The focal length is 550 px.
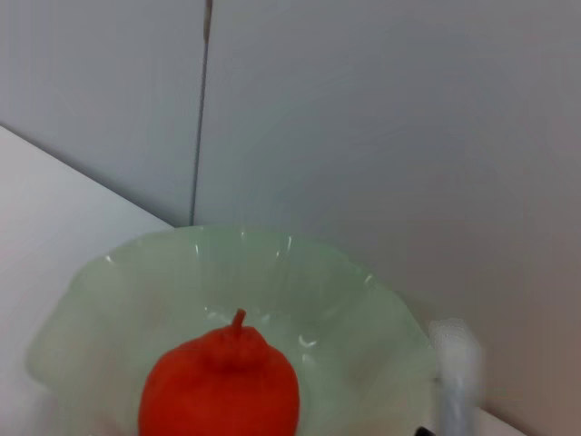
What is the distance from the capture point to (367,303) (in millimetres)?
363

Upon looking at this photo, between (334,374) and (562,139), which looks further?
(334,374)

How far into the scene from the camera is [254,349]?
0.28m

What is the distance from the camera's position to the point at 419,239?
359 mm

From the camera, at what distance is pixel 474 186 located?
1.069 feet

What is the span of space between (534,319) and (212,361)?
0.640ft

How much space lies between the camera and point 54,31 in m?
0.49

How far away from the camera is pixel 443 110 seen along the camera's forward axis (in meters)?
0.32

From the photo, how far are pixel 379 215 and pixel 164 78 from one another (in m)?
0.20

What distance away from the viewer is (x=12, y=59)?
0.54 m

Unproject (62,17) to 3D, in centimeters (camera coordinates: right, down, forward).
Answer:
(-20.0, -17.2, 47.4)

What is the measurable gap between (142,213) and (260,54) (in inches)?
7.31

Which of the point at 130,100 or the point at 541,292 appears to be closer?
the point at 541,292

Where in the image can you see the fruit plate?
(349, 310)

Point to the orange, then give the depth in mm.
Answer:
[219, 384], 267 mm

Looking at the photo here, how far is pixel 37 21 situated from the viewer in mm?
494

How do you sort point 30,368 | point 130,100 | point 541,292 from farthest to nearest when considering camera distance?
1. point 130,100
2. point 541,292
3. point 30,368

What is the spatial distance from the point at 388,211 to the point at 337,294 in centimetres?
6.7

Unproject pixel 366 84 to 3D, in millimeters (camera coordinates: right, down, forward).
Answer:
(43, -83, 341)
